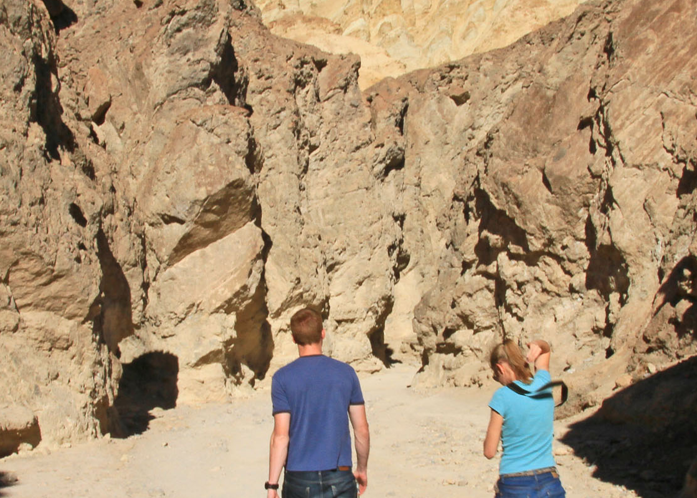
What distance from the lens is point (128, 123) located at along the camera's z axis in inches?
694

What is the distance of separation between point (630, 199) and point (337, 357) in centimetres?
1098

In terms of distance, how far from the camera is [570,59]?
753 inches

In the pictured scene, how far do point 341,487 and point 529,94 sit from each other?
628 inches

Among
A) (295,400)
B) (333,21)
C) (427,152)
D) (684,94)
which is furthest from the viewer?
(333,21)

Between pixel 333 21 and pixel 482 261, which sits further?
pixel 333 21

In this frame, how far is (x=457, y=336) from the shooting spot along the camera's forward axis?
18239mm

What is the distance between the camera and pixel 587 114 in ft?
54.7

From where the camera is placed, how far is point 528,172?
17.1 meters

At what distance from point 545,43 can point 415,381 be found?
1020cm

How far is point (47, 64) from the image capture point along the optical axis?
12.8 meters

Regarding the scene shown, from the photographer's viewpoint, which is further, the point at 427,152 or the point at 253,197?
the point at 427,152

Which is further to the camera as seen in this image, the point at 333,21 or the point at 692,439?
the point at 333,21

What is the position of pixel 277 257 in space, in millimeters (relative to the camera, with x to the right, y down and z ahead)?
(-1656, 235, 20036)

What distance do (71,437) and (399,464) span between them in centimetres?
388

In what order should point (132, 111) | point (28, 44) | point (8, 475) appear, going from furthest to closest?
point (132, 111)
point (28, 44)
point (8, 475)

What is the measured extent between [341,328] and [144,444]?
12132 mm

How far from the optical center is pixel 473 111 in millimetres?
25077

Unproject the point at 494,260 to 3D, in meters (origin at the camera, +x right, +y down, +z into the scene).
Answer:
(3.19, 0.26, 17.90)

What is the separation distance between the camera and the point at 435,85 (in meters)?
26.0

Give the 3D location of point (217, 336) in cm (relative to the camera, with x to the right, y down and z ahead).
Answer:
(-258, 176, 1677)

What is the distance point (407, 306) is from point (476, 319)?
286 inches

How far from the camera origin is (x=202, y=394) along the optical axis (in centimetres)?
1647
